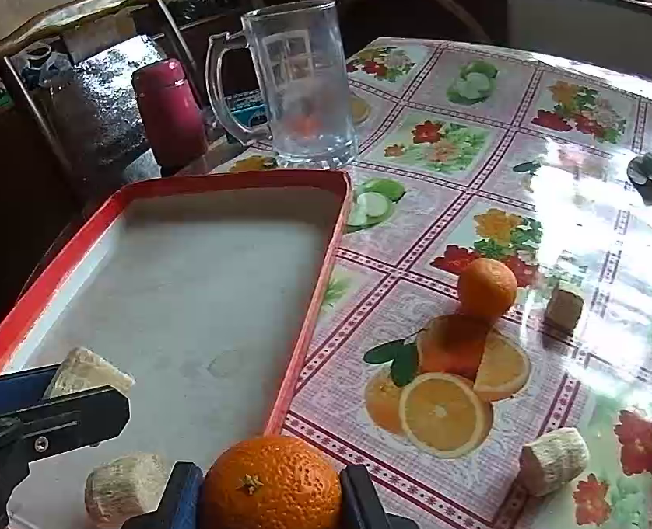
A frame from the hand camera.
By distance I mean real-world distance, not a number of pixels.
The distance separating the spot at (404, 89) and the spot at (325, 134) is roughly 0.153 meters.
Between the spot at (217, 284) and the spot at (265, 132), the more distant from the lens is the spot at (265, 132).
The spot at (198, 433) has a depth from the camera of 0.218 meters.
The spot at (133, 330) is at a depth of 0.287 meters.
